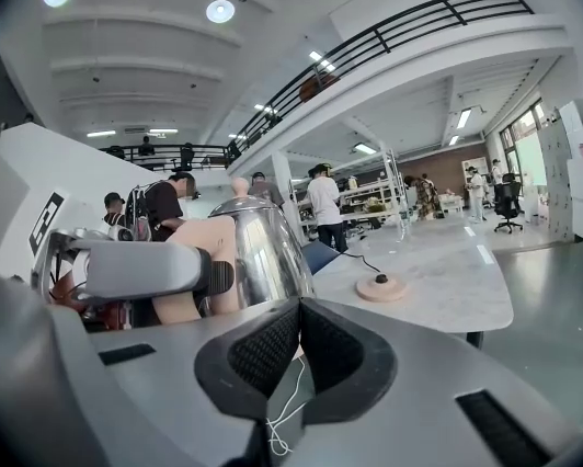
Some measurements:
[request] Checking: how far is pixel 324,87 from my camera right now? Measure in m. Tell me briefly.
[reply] From the lens, pixel 324,87 is about 2.22m away.
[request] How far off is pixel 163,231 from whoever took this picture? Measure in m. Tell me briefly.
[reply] The camera sees pixel 163,231 at a depth of 0.95m.
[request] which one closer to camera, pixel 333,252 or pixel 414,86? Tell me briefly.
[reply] Looking at pixel 333,252 and pixel 414,86, the camera sits closer to pixel 333,252.
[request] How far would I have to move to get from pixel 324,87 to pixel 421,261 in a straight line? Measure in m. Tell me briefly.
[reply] distance from pixel 324,87 to pixel 421,261 is roughly 3.15m
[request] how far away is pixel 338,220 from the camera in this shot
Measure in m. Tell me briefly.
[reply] The camera sees pixel 338,220 at a depth of 2.01m.
